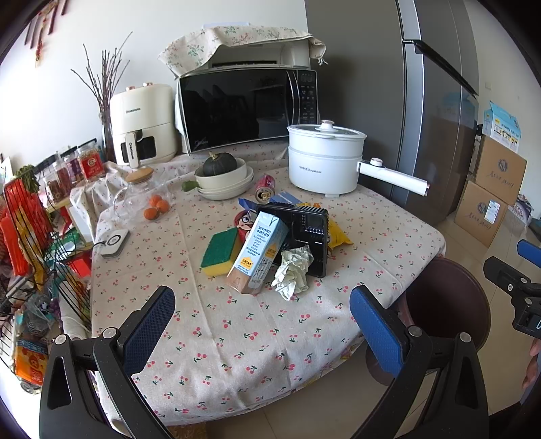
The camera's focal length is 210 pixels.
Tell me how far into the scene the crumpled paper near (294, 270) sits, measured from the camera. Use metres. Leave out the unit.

0.29

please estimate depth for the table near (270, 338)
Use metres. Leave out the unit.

0.25

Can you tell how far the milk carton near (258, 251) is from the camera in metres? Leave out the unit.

0.28

